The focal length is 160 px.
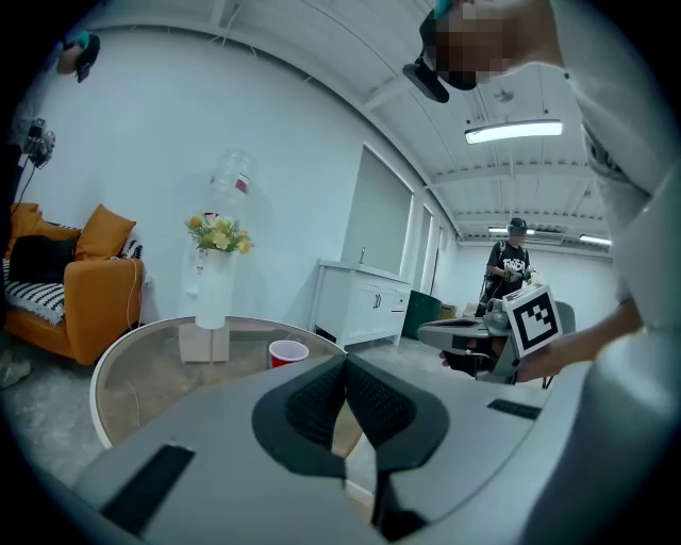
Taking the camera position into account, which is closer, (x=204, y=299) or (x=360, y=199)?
(x=204, y=299)

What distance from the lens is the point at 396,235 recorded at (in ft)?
8.208

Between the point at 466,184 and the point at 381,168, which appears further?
the point at 466,184

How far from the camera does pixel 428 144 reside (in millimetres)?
1912

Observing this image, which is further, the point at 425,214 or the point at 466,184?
the point at 425,214

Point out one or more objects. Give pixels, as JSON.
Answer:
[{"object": "orange sofa", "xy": [88, 293]}]

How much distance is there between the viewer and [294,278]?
1385 mm

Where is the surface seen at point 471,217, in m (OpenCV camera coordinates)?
(3.290, -1.465, 3.399)

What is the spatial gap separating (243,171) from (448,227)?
4.932 m

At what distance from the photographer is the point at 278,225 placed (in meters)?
1.240

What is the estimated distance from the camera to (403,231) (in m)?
2.644

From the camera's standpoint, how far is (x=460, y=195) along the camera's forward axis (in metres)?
2.896

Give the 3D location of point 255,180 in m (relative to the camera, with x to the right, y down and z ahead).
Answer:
(-0.691, -0.739, 1.070)

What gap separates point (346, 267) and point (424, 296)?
1262 millimetres

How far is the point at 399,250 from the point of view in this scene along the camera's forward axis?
2.606 metres

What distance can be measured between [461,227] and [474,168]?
2.528m

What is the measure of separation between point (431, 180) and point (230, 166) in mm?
3198

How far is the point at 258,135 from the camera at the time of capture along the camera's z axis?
99.6 cm
